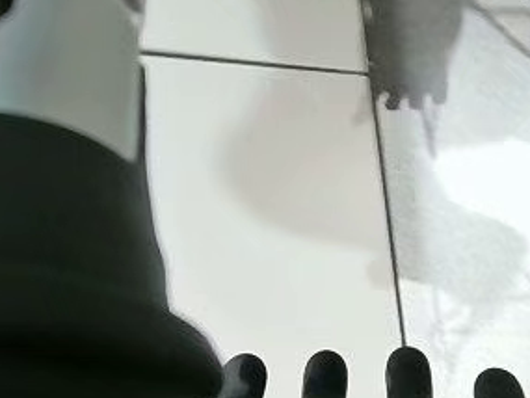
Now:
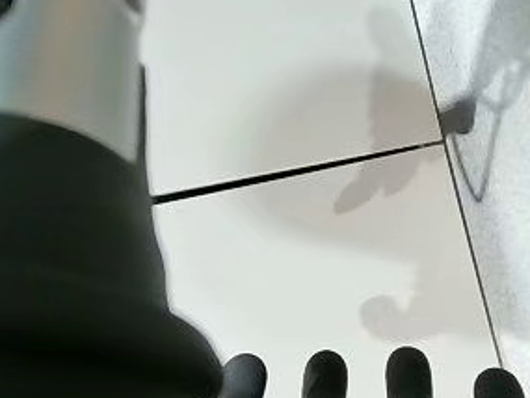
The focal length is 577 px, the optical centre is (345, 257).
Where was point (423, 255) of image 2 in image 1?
[330, 181]
